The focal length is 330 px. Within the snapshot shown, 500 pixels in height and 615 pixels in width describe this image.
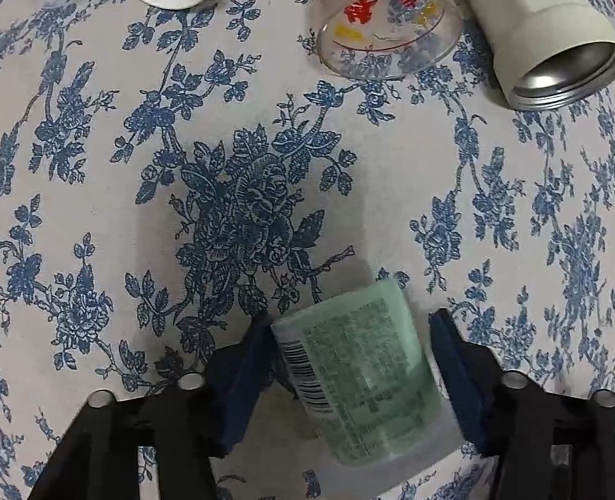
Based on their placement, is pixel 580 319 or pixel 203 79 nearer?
pixel 203 79

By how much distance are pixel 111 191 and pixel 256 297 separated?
3.08 inches

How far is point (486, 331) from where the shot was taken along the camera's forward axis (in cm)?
15.9

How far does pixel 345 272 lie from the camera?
14.4 centimetres

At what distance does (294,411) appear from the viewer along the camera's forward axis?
0.136 metres

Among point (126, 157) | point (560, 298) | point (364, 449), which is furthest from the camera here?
point (560, 298)

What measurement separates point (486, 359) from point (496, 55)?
0.169m

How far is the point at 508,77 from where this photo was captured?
0.143m

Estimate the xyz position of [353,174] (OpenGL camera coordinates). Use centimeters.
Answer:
(2.1, 3.4, -14.7)

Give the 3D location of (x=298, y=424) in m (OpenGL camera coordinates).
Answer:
(-0.007, -0.079, -0.136)

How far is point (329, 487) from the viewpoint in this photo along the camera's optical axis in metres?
0.135

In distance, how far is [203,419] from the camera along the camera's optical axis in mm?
73

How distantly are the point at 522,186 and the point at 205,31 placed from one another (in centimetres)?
20.2

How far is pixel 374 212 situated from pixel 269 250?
0.166 ft

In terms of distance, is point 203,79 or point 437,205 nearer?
point 203,79

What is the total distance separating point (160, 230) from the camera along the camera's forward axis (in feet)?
0.419

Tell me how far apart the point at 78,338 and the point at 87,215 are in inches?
2.08

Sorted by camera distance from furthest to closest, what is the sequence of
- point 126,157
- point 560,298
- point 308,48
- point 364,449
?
point 560,298, point 308,48, point 126,157, point 364,449

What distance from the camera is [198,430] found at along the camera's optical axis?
6.9cm

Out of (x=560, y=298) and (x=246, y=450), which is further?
(x=560, y=298)

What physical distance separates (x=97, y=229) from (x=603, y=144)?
0.383 meters

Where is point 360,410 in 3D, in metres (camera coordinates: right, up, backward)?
(0.015, -0.049, -0.090)

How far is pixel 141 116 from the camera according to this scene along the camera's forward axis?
12.7 centimetres
